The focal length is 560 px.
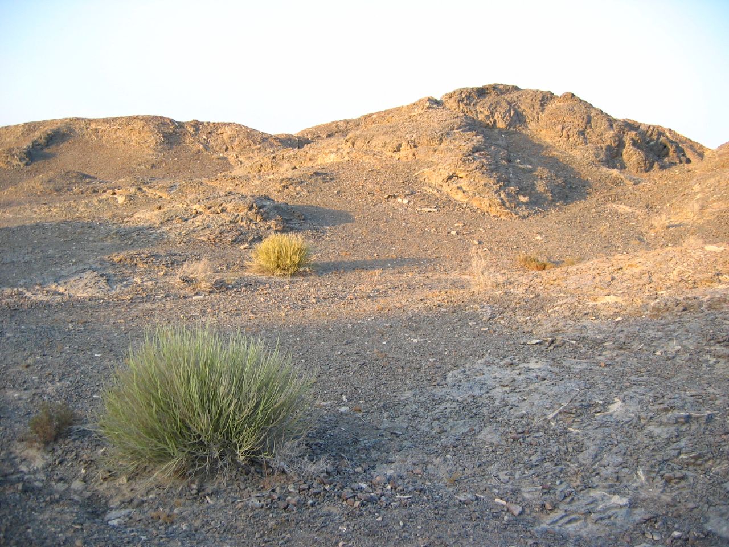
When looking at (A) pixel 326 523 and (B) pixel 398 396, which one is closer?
(A) pixel 326 523

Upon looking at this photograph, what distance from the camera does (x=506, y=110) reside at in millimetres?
19562

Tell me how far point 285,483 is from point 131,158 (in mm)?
24420

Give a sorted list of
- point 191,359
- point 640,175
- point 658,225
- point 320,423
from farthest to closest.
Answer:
1. point 640,175
2. point 658,225
3. point 320,423
4. point 191,359

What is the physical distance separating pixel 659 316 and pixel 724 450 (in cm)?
281

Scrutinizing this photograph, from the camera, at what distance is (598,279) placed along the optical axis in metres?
7.70

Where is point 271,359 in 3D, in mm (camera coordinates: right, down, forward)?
(-654, 610, 3967)

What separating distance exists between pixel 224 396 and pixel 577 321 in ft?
14.6

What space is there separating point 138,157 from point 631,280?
74.7ft

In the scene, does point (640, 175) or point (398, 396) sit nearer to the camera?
point (398, 396)

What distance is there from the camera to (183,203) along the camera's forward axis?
46.1 ft

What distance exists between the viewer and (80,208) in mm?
15266

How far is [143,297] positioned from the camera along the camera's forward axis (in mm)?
8664

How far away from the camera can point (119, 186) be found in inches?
776

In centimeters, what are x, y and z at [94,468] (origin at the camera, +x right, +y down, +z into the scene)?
(-177, 128, 368)

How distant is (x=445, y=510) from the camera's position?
329 cm

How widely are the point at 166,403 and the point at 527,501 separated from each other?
2.34 meters

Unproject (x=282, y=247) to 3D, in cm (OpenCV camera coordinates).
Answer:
(-151, -48, 1030)

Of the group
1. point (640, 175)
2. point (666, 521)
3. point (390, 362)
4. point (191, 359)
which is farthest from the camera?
point (640, 175)

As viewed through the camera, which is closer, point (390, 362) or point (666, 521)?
point (666, 521)

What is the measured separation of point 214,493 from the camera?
3420 millimetres

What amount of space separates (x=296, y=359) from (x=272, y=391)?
82.5 inches

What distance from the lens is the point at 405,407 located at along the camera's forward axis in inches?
189
